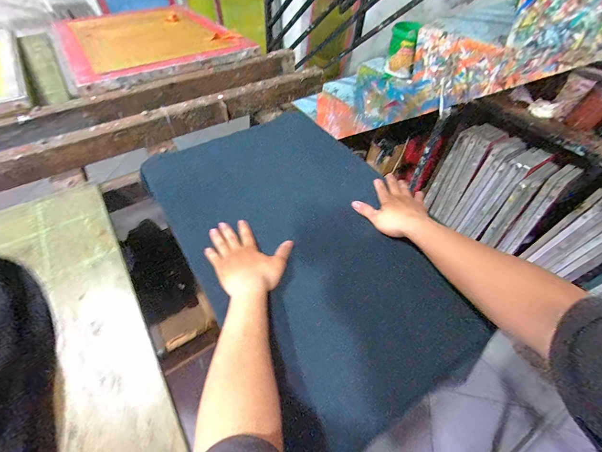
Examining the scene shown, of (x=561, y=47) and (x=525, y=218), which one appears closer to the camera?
(x=561, y=47)

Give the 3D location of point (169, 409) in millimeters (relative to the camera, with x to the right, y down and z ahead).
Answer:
(-147, 206, 307)

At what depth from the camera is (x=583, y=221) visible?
101.9 cm

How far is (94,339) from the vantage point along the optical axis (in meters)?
0.348

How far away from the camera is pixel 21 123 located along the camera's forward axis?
0.585 metres

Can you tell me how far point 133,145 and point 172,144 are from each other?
78mm

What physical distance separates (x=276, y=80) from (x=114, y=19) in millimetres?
639

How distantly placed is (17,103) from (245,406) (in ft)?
2.522

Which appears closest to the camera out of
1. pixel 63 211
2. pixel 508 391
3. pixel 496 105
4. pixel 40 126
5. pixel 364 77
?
pixel 63 211

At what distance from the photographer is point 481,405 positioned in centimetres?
109.3

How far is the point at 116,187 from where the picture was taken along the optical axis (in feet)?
1.951

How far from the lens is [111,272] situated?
408 mm

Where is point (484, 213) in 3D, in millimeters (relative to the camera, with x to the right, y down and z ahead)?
(807, -53, 1281)

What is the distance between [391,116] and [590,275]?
94.7cm

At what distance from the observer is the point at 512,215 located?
115.5cm

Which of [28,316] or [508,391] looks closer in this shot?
[28,316]

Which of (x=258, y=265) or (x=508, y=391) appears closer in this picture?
(x=258, y=265)

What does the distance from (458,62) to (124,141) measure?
3.471 feet

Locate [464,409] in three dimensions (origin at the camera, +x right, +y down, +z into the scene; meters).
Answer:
(0.618, 0.696, 1.084)

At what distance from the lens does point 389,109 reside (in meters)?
1.290

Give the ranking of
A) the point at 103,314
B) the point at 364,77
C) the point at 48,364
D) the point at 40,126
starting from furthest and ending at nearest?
1. the point at 364,77
2. the point at 40,126
3. the point at 103,314
4. the point at 48,364

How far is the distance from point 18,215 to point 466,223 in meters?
1.567

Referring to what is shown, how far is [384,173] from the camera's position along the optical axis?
67.96 inches
